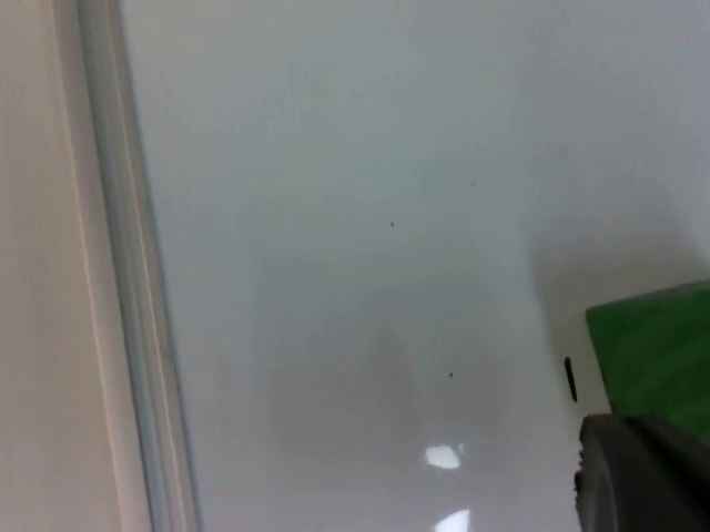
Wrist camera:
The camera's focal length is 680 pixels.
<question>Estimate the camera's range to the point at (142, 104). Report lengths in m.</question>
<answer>Around 0.189 meters</answer>
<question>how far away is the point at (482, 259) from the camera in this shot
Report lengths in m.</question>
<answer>Around 0.204 meters</answer>
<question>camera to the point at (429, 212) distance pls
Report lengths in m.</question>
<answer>Around 0.203 meters</answer>
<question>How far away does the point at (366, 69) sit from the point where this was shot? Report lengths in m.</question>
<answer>Around 0.207 meters</answer>
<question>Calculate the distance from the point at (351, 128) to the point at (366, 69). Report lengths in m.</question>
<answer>Around 0.020 meters</answer>
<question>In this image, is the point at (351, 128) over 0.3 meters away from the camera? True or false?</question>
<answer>False</answer>
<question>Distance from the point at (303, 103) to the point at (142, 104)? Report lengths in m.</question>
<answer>Around 0.045 meters</answer>
